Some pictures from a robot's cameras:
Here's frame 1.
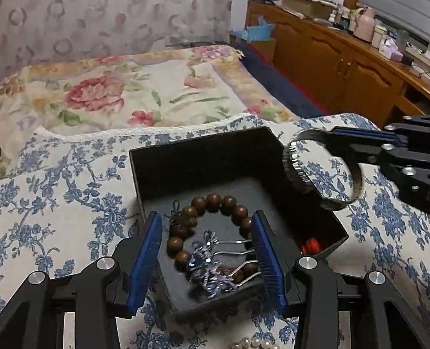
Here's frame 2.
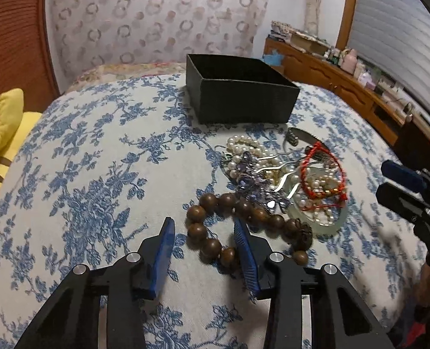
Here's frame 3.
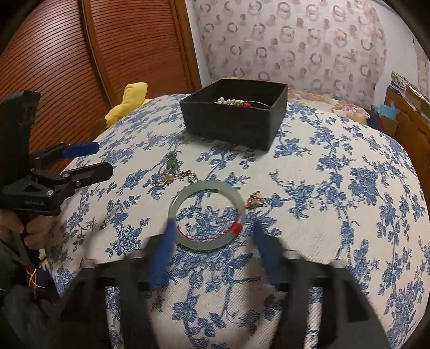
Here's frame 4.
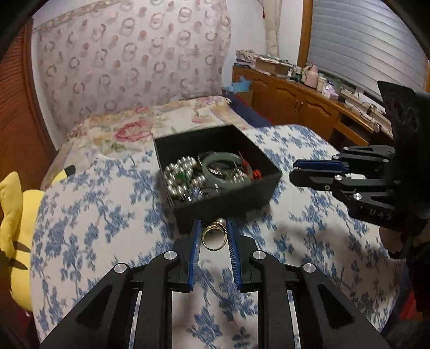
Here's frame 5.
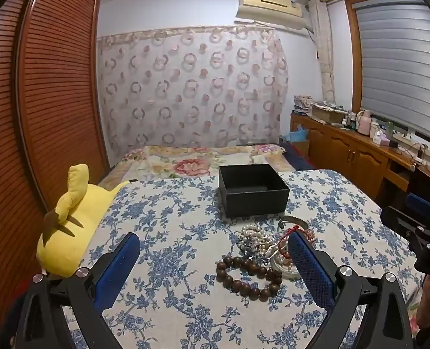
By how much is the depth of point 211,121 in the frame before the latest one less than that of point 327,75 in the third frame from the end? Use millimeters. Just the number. 255
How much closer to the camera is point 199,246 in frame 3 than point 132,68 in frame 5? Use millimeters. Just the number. 1610
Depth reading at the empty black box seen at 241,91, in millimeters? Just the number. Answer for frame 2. 188
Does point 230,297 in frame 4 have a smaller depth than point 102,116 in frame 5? Yes
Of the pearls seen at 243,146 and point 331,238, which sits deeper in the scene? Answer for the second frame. pearls seen at 243,146
